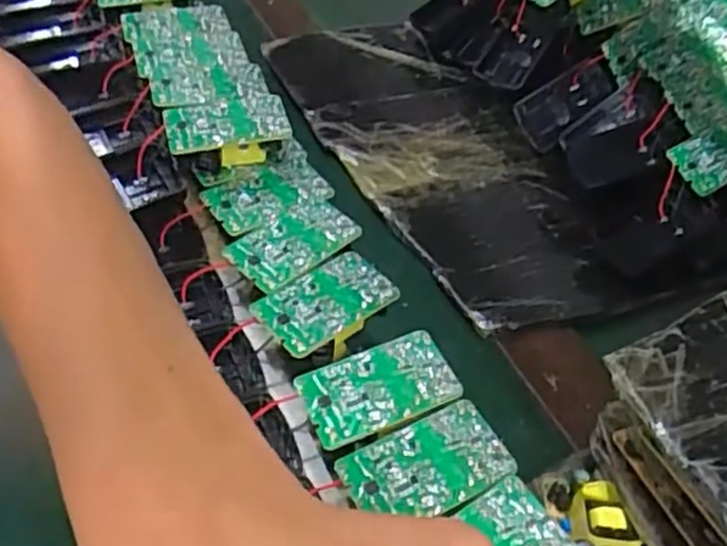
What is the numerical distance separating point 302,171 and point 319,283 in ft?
0.27

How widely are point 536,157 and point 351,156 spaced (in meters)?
0.13

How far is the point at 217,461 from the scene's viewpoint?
8.33 inches

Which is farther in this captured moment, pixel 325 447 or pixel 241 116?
pixel 241 116

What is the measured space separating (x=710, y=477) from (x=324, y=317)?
0.17 meters

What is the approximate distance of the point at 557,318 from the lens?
0.44m

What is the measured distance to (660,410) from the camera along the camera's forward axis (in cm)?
28.1

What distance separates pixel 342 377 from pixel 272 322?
4.2 cm

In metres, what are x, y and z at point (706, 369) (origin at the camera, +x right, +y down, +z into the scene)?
(0.136, 0.038, 0.299)

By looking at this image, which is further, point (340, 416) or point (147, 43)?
point (147, 43)

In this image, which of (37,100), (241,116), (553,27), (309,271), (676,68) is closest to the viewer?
(37,100)

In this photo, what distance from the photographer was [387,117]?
56.6 centimetres

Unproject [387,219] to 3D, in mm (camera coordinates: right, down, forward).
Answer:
(16, -34, 489)

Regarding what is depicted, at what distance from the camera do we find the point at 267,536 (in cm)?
19.6

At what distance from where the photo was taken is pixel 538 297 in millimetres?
450

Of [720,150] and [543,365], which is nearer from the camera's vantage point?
[543,365]

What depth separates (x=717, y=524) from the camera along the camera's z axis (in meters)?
0.26

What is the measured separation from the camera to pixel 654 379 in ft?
0.96

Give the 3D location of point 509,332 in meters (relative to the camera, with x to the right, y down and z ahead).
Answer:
(0.084, 0.034, 0.435)

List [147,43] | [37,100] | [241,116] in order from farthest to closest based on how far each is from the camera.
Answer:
[147,43] > [241,116] > [37,100]

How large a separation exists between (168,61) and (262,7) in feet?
0.94

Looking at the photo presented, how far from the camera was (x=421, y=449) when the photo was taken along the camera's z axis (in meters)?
0.30

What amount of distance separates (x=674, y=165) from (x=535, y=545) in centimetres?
29.5
